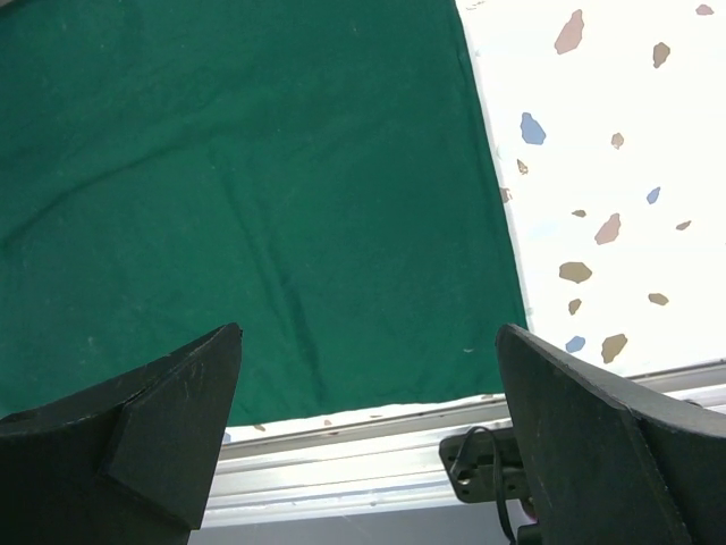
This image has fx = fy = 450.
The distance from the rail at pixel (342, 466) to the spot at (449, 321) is 0.189 meters.
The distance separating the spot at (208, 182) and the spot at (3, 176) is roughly 0.178 meters.
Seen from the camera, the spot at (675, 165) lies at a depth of 0.258 meters.
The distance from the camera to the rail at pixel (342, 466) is 0.417 meters.
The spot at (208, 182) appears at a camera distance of 0.320 meters.
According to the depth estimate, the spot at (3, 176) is 0.351 meters from the camera.
